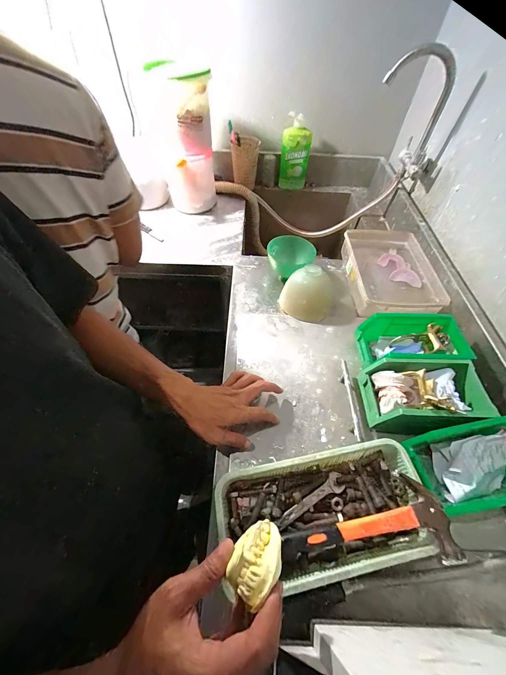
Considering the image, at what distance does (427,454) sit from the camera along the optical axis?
42.4 cm

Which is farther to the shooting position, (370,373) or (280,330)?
(280,330)

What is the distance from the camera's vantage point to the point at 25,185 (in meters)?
0.350

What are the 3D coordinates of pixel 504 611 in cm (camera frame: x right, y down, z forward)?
(32.9, 35.7, 34.5)

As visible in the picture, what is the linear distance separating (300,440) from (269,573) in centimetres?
22.2

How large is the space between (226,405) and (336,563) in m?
0.241

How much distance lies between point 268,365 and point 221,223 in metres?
0.543

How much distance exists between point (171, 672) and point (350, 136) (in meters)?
1.104

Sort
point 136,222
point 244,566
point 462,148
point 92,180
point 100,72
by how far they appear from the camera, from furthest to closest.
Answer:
1. point 100,72
2. point 462,148
3. point 136,222
4. point 92,180
5. point 244,566

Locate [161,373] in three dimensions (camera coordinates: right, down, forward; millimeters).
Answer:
(-136, 54, 393)

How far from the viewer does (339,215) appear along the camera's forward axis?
1125 mm

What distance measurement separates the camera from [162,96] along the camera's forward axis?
2.313 ft

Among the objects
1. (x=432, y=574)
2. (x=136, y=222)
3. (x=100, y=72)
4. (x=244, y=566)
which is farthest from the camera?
(x=100, y=72)

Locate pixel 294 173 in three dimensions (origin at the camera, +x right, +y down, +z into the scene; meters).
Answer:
(0.146, -0.583, 0.939)

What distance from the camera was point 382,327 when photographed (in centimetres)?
52.0

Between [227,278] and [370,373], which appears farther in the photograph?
[227,278]

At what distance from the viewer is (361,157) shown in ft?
2.854

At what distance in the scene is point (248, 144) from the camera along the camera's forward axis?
89.1 centimetres

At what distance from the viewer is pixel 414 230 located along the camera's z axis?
706 mm

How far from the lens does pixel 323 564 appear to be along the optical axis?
0.331 metres

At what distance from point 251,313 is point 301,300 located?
0.121 meters

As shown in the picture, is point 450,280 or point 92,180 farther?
point 450,280

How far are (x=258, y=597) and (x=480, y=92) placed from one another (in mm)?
938
